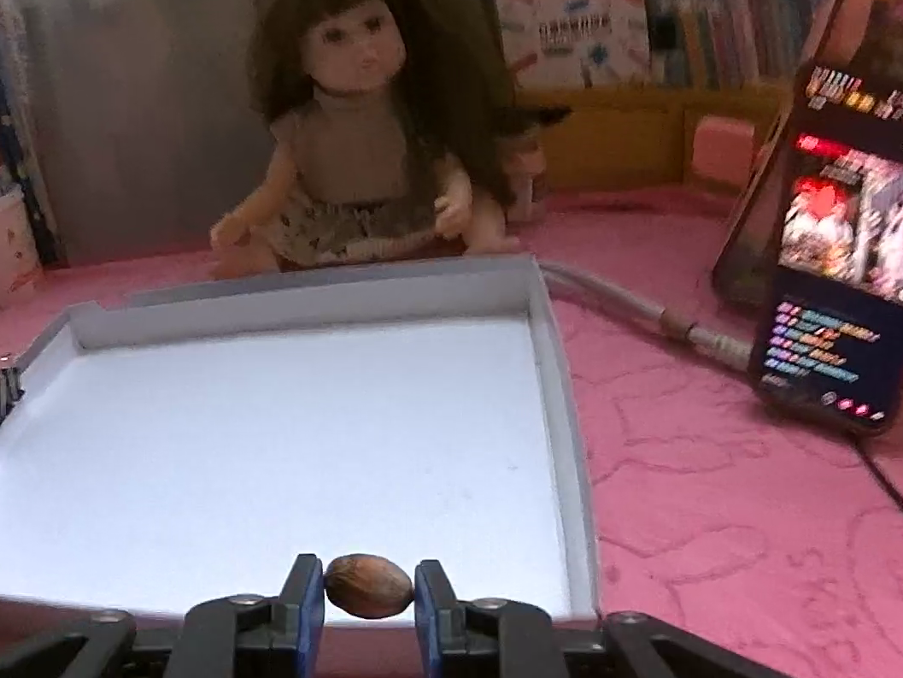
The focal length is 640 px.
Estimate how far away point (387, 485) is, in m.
0.267
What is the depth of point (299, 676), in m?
0.091
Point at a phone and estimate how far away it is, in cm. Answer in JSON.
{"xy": [836, 327], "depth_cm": 22.8}
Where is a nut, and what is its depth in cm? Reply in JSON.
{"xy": [366, 586], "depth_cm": 12.6}
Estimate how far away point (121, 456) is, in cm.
31.0
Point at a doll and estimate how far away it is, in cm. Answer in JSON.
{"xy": [372, 92], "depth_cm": 38.5}
